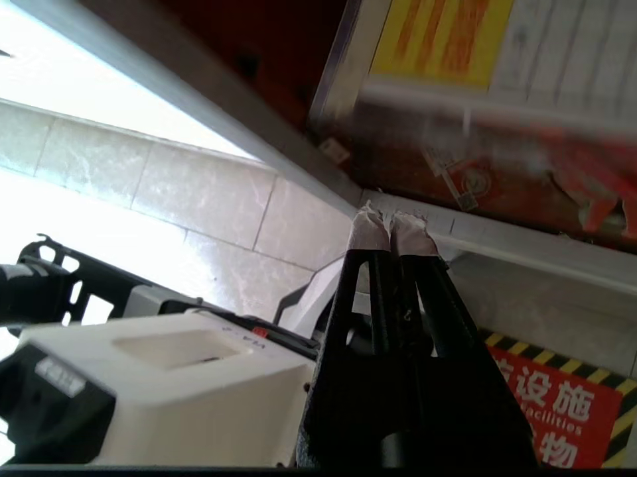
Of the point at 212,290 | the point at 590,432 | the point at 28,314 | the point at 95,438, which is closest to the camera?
the point at 95,438

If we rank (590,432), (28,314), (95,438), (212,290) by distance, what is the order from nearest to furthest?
(95,438), (28,314), (590,432), (212,290)

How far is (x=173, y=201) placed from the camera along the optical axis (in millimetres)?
1777

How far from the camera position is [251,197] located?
1.617 metres

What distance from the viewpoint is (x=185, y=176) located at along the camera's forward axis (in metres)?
1.759

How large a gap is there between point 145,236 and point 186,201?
0.241 metres

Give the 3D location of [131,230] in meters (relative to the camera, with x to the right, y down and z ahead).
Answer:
(-0.778, -0.035, 1.847)

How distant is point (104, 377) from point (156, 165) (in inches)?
65.83

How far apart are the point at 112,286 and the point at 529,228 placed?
50.1 cm

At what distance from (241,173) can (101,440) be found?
1.421 meters

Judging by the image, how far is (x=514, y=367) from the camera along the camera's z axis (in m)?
1.214

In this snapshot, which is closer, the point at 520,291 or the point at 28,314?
the point at 28,314

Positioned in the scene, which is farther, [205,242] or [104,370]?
[205,242]

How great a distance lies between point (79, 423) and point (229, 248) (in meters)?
1.382

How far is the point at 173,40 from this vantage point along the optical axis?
182 mm

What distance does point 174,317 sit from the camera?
46.7 cm

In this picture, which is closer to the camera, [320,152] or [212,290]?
[320,152]

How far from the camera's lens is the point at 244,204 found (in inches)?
64.06

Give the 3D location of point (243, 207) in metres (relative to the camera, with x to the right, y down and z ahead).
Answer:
(-0.280, -0.116, 1.629)

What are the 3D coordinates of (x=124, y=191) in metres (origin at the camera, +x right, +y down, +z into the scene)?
(-0.827, -0.203, 1.891)

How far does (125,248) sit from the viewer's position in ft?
6.060

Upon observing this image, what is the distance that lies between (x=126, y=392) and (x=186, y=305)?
0.819 feet

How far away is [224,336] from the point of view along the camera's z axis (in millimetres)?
469
